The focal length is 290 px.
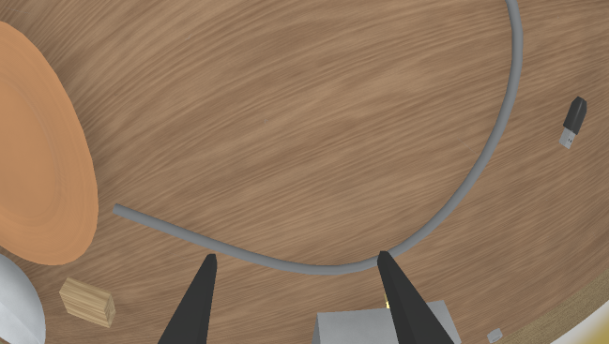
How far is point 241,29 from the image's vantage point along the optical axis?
116 millimetres

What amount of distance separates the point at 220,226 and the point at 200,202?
2.0 cm

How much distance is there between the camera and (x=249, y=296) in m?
0.20

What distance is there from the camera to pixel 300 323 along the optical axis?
0.22 metres

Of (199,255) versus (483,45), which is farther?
(199,255)

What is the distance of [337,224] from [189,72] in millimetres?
117

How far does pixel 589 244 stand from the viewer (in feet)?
0.75

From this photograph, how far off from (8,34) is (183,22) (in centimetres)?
9.8

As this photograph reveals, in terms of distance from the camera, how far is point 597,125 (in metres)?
0.15

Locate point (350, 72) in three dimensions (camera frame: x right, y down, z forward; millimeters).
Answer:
(22, -46, 130)

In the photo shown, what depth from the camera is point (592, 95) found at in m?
0.14

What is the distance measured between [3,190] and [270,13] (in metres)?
0.22

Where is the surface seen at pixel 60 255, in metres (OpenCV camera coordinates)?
(-0.173, 0.058, 0.151)

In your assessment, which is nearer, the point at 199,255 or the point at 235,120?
the point at 235,120

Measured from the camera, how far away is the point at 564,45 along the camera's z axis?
4.87 inches

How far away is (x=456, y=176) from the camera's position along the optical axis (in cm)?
16.3
